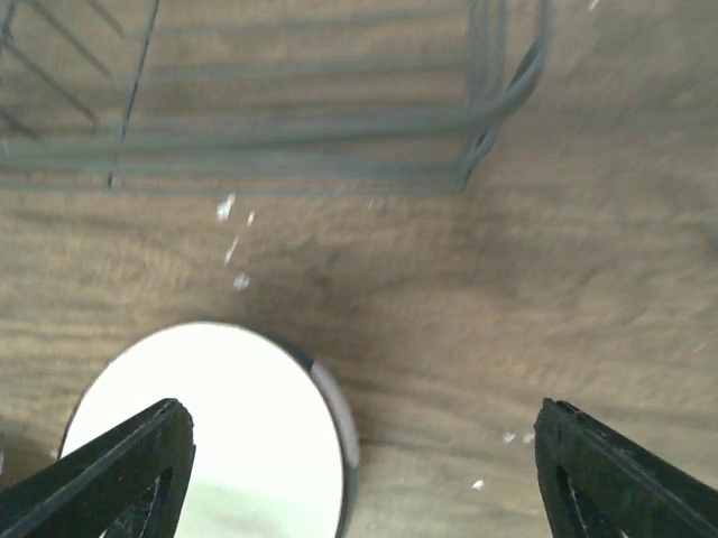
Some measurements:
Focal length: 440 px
What distance separates the spot at pixel <442, 507> from the spot at pixel <399, 425> (inches)? Answer in JSON. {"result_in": 1.5}
How far is the spot at pixel <674, 39> from me, looking through this camera (inches)? Answer in JSON. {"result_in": 8.5}
Please tell me the depth of the spot at pixel <702, 358> as seen from the camera. Give it in inches. Answer in JSON. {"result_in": 7.2}
Give me the direct distance from the spot at pixel <674, 39> to the spot at pixel <34, 116>. Give it in inches. Answer in JSON. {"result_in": 15.2}
checking depth order, the spot at pixel <34, 116> or the spot at pixel <573, 113> nearer the camera? Answer in JSON. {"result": "spot at pixel <573, 113>"}
What's the depth of the spot at pixel <399, 425> in this frame (inches)? Answer in JSON. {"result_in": 8.0}
Pick the farther one: the spot at pixel <113, 175> or the spot at pixel <442, 507>. Answer in JSON. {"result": "spot at pixel <113, 175>"}
